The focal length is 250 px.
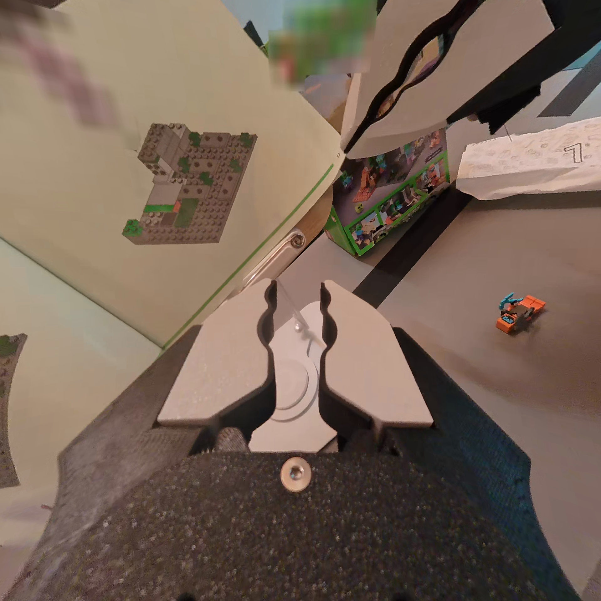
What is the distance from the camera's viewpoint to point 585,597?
0.497ft

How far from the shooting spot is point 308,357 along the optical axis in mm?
324

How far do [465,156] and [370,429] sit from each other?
0.51 metres

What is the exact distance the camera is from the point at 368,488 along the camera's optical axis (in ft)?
0.15

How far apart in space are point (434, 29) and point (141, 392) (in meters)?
0.19

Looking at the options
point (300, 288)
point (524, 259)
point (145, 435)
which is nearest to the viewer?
point (145, 435)

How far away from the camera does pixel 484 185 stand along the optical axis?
330 mm

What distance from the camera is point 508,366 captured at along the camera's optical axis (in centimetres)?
23.5

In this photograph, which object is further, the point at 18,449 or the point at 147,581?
the point at 18,449

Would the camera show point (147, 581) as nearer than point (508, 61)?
Yes

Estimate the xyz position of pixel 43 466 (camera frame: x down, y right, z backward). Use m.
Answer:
(0.092, -0.142, -0.139)

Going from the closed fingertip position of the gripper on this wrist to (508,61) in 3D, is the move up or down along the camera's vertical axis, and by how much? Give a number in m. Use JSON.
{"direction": "up", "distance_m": 0.091}

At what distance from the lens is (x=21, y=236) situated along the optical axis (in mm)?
141

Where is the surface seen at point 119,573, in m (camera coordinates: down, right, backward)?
(0.041, -0.027, -0.038)

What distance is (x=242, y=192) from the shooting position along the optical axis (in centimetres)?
18.6

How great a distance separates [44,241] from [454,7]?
0.761ft

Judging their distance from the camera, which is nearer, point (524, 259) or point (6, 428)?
point (6, 428)

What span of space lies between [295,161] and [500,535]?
221 millimetres

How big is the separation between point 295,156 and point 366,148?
7.0cm

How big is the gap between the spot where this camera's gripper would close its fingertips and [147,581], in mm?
120

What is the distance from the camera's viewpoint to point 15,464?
133 mm

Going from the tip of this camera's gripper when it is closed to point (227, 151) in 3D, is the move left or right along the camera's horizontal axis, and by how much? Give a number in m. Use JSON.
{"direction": "left", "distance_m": 0.050}

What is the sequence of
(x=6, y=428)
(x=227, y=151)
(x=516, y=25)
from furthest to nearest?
(x=227, y=151)
(x=6, y=428)
(x=516, y=25)

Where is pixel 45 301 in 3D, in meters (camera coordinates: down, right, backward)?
(0.000, -0.136, -0.134)

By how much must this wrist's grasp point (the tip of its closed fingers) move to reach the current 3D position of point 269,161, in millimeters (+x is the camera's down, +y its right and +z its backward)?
(-97, -22, -49)

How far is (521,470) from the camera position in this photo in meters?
0.18

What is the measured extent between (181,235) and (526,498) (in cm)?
19.5
